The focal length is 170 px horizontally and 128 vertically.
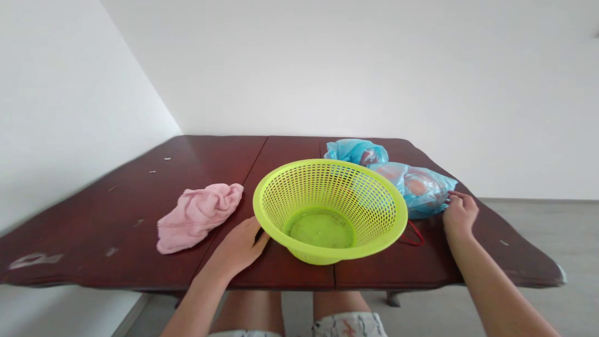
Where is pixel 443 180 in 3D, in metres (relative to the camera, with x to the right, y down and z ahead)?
(0.458, 0.052, 0.523)

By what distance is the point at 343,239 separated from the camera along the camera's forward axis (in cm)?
43.7

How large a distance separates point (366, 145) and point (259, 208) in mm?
499

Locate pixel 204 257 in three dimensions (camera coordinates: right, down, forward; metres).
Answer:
(-0.208, 0.261, 0.409)

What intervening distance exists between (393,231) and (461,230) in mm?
310

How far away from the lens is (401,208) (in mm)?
276

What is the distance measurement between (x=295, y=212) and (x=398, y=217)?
28.4cm

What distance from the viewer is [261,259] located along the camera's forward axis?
16.73 inches

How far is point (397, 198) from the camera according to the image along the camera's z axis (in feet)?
0.98

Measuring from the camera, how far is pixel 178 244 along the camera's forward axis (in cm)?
41.7

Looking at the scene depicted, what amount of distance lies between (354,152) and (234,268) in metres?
0.54

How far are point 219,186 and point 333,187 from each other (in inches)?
13.57

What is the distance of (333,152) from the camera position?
60.6 centimetres

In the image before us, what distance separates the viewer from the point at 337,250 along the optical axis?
22.4 centimetres

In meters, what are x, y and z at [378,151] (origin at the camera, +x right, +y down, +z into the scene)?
(0.297, -0.084, 0.618)

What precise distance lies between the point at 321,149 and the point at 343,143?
164mm

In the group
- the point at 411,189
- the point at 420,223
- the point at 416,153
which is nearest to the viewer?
the point at 411,189

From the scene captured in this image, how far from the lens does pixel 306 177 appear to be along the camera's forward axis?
0.42 meters

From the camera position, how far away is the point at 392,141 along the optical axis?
0.98m

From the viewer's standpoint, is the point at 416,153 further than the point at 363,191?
Yes

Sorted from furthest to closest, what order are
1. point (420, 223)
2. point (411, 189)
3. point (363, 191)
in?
point (420, 223) > point (411, 189) > point (363, 191)
